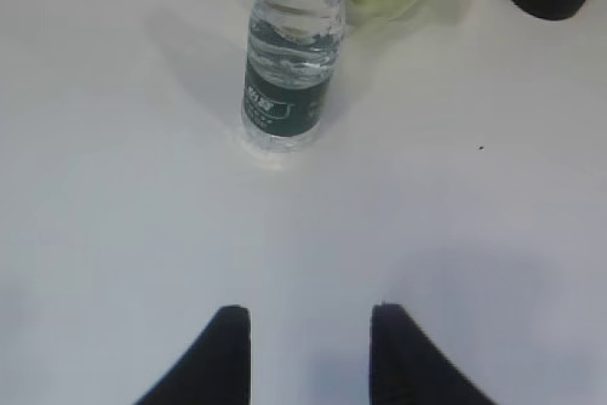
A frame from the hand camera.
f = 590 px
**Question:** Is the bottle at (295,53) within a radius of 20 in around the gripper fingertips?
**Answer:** Yep.

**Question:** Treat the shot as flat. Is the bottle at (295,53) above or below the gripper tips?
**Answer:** Above.

